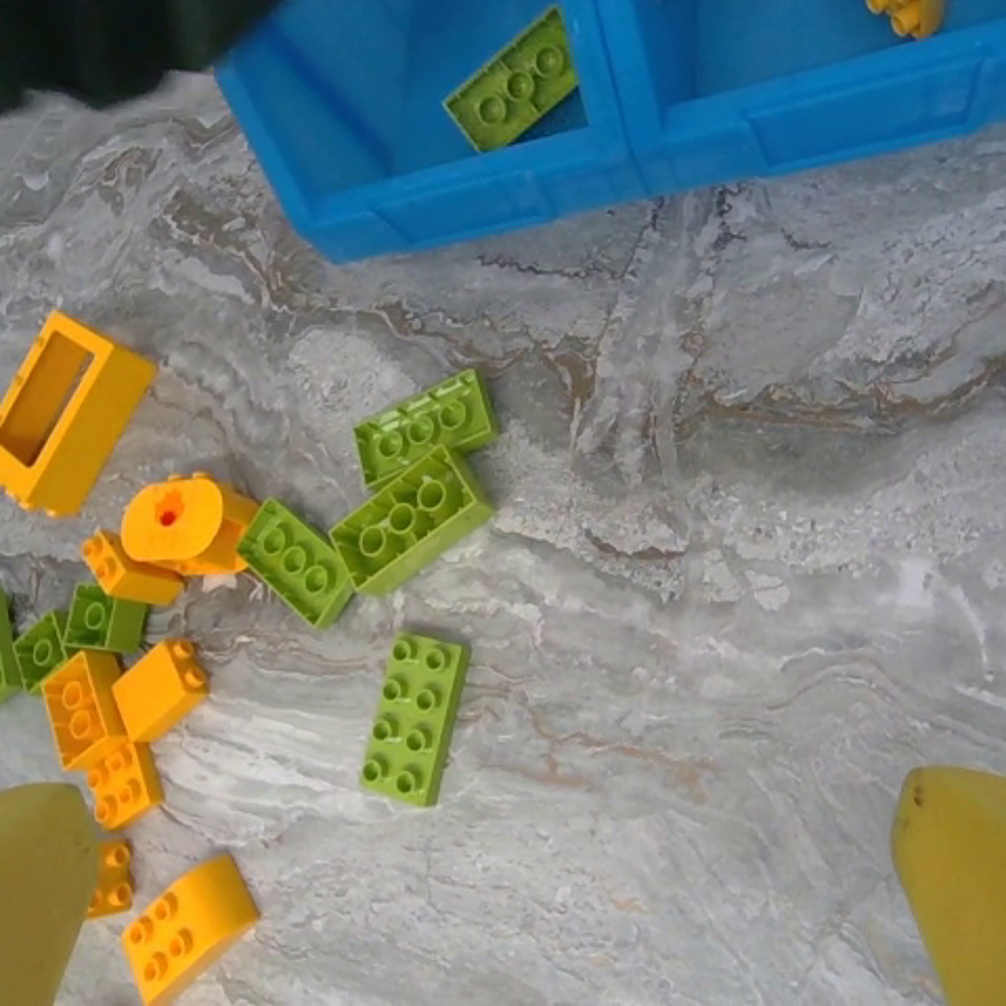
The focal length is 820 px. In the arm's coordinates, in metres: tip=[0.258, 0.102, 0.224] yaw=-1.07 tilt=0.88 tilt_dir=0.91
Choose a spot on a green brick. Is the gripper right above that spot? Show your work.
Green brick: pixel (514, 80)
Where the gripper would land: (771, 793)
Gap right in the image: about -0.062 m
Gap up in the image: about 0.299 m
Image right, in the arm's axes = (cos(yaw), sin(yaw)) = (cos(-1.07), sin(-1.07)) = (0.480, -0.877)
Image up, in the arm's axes = (-sin(yaw), cos(yaw)) = (0.877, 0.480)
Move = gap right * image right + gap up * image up = -0.062 * (0.480, -0.877) + 0.299 * (0.877, 0.480) = (0.232, 0.198) m
Target = tip + move = (0.258, 0.102) + (0.232, 0.198) = (0.490, 0.300) m
Length of the move = sqrt(0.232^2 + 0.198^2) = 0.305 m
Lined up (within 0.02 m)? 0.305 >= 0.02, so no
